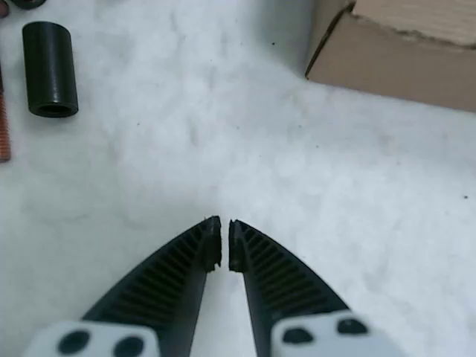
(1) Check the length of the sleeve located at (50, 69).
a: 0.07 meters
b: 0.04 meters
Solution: b
